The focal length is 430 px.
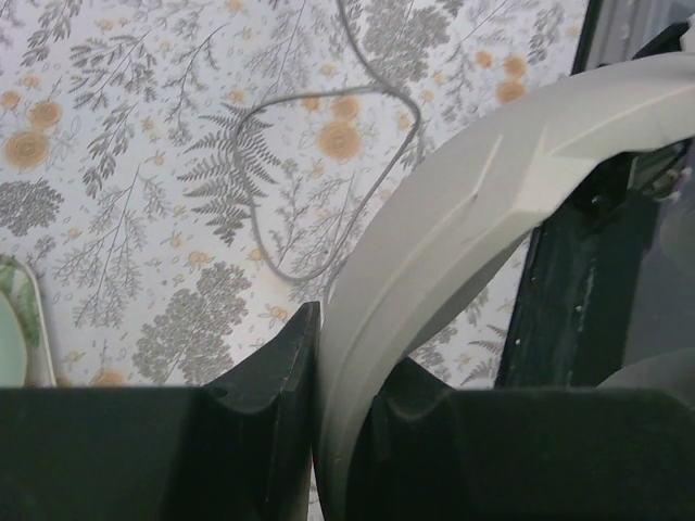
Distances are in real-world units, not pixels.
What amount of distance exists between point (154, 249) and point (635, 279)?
1.700 feet

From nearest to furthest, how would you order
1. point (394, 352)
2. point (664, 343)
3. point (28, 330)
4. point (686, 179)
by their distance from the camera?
1. point (394, 352)
2. point (28, 330)
3. point (664, 343)
4. point (686, 179)

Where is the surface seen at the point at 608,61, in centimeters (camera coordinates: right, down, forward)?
(34.5, -26.0, 53.8)

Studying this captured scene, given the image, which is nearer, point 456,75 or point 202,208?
point 202,208

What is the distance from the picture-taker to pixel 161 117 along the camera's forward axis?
443mm

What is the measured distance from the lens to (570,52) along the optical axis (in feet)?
1.744

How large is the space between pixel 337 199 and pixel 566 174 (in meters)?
0.383

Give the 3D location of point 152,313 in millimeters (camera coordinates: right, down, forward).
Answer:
(-176, 46, 401)

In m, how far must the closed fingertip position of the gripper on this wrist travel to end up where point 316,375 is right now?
0.049

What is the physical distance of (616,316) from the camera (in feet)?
1.511

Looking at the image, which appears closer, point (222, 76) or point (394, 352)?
point (394, 352)

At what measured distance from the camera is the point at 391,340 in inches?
3.09

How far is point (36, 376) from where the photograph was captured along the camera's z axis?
370 mm

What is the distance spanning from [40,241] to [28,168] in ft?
0.252

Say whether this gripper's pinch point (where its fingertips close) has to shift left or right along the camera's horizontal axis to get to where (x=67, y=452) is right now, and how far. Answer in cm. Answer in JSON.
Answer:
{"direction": "left", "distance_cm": 1.8}

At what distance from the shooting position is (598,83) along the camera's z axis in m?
0.080

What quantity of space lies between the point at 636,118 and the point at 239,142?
0.421 metres

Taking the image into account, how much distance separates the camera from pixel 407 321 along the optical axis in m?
0.077

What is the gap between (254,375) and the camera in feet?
0.277

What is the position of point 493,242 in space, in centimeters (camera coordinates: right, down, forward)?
(2.6, -0.4, 7.2)

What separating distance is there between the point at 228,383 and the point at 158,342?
352 millimetres

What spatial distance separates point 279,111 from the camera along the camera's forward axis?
46.3 centimetres

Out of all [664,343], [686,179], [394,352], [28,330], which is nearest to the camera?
[394,352]

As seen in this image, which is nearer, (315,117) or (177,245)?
(177,245)

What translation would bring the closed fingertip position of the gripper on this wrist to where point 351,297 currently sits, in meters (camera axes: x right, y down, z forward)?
(0.004, -0.011, -0.057)

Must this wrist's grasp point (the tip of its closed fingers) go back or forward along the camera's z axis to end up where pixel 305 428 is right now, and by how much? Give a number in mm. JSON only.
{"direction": "back", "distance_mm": 58}

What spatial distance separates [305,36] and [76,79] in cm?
25.1
